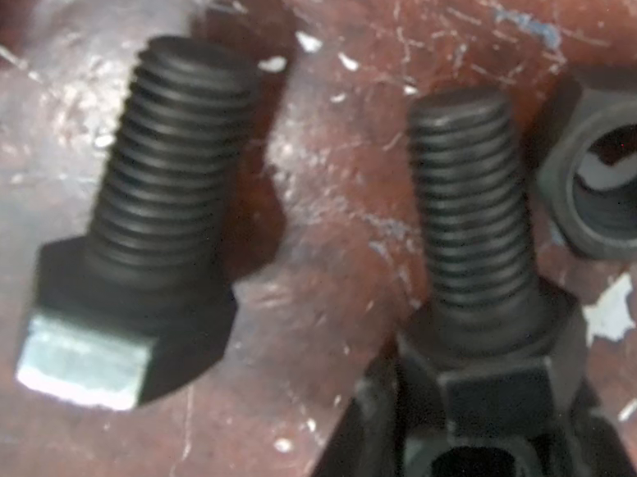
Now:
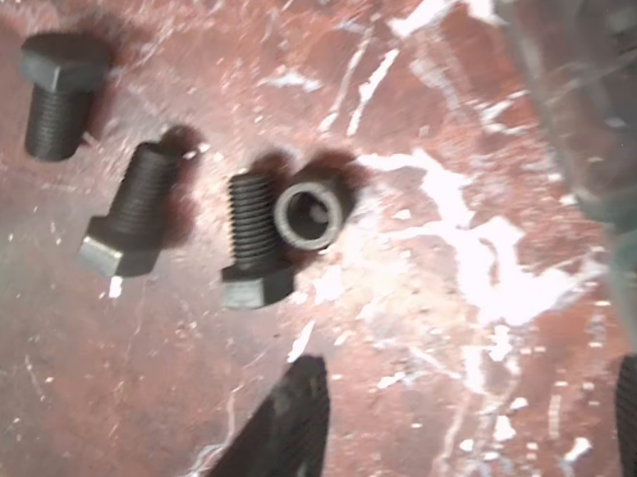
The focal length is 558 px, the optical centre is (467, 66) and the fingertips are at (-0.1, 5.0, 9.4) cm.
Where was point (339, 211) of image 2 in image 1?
out of view
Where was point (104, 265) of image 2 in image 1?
[106, 385]
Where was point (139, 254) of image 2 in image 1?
[188, 332]
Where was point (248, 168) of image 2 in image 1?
[426, 84]
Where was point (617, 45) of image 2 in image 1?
out of view
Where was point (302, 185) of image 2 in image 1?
[621, 111]
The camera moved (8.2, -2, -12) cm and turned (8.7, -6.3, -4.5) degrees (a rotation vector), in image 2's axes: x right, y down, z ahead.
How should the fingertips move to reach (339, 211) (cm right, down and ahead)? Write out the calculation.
Match in image 1: out of view, so can't triangulate
Depth ≈ 18.8 cm
Right of the camera ≈ -4.3 cm
Down from the camera ≈ 4.6 cm
From the fingertips = (right, down, depth) − fingertips = (-4.3, 4.6, 18.8) − (-0.1, 5.0, 9.4) = (-4.2, -0.4, 9.4) cm
Between the fingers? no
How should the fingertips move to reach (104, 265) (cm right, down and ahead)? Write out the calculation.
Match in image 1: (106, 385)
Lens distortion: small
With the camera's turn undone = (106, 385) rotated by (-8.7, 6.3, 4.5) degrees = (130, 452)
Disparity in y = 452 − 265 = 187 px
Pixels from centre = 452 − 66 = 386 px
Depth = (focal length × move down − pixels from centre × move ahead) ÷ disparity = (558 × (-2) − 386 × (-12)) ÷ 187 = (-1116 − (-4632)) ÷ 187 = 3516 ÷ 187 = 18.8 cm
Right of the camera ≈ -12.3 cm
Down from the camera ≈ 6.3 cm
From the fingertips = (right, down, depth) − fingertips = (-12.3, 6.3, 18.8) − (-0.1, 5.0, 9.4) = (-12.2, 1.3, 9.4) cm
Between the fingers? no
